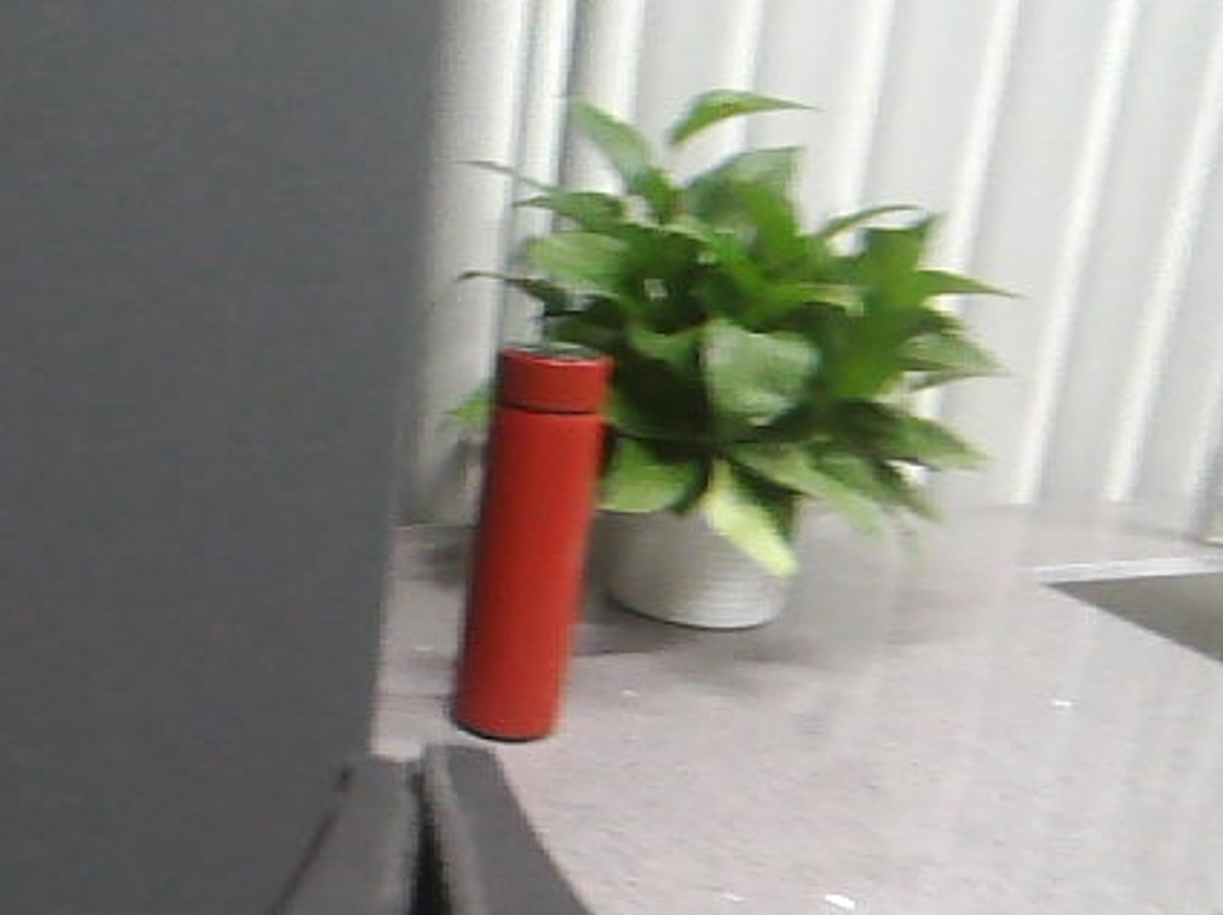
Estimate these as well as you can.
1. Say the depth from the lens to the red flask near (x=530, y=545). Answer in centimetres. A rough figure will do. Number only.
78
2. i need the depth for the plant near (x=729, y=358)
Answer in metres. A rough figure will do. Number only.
0.87
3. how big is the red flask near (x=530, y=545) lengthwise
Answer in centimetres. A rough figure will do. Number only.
23
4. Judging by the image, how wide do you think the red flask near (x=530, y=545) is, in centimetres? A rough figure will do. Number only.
6
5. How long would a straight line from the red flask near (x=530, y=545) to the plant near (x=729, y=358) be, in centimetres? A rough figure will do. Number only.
19
